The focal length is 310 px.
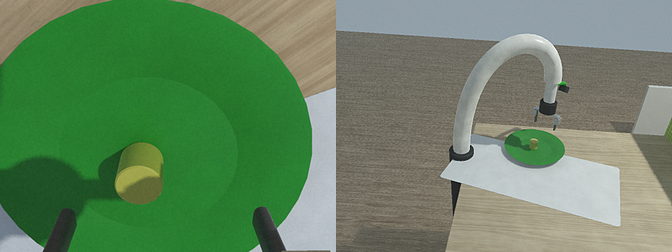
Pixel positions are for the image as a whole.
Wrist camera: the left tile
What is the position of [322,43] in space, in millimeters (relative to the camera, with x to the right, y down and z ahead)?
(100, -53, 201)

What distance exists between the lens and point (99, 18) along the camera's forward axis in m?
0.178

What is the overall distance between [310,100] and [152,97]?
110mm

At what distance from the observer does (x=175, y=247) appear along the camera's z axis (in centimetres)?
26.8

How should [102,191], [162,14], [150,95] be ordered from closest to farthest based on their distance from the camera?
[162,14]
[150,95]
[102,191]

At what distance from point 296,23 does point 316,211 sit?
0.160m

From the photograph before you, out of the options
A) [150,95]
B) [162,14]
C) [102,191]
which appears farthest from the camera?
[102,191]

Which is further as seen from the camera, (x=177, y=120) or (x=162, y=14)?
(x=177, y=120)

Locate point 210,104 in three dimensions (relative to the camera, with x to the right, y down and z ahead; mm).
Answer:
(29, -15, 215)

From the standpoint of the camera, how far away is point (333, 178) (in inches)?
9.81

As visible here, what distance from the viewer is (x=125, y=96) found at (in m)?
0.212

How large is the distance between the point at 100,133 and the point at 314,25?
15.8 cm

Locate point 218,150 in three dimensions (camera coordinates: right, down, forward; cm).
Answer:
(3.8, 1.8, 23.2)

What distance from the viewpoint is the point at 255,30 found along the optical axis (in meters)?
0.197

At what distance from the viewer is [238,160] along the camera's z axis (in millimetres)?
235

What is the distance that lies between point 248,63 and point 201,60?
2.9 cm

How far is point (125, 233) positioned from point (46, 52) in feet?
0.524

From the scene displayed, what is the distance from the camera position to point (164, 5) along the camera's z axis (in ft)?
0.569

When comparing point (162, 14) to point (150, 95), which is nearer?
point (162, 14)

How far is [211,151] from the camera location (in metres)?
0.232

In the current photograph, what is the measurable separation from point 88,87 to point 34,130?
50 mm

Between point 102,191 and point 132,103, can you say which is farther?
point 102,191

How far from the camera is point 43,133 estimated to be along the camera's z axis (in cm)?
22.0
